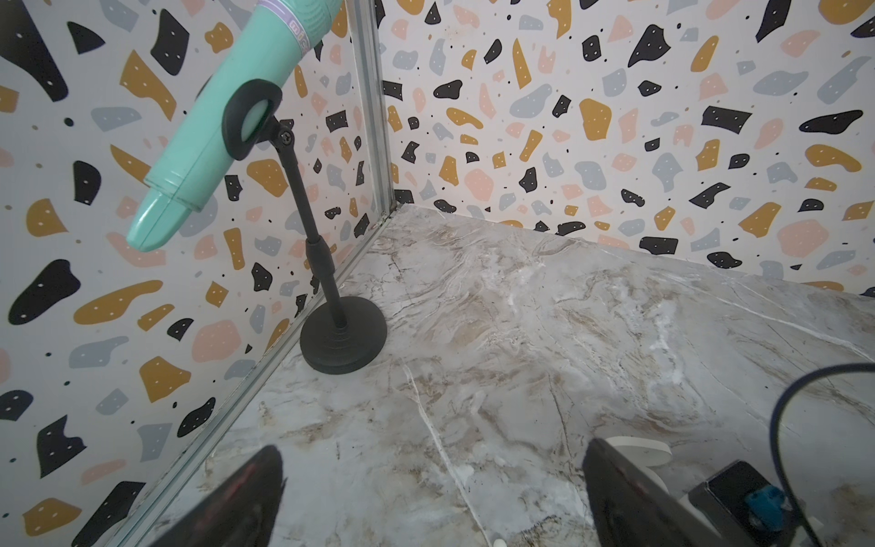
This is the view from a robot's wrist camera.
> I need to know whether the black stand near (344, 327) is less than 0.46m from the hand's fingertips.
Yep
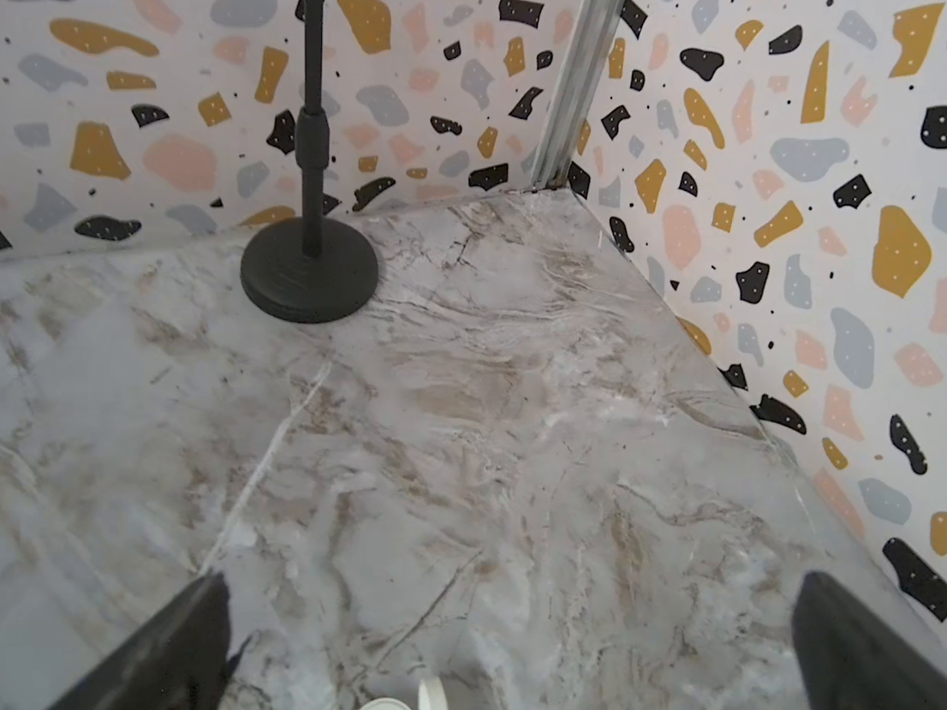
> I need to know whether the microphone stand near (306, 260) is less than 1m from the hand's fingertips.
Yep
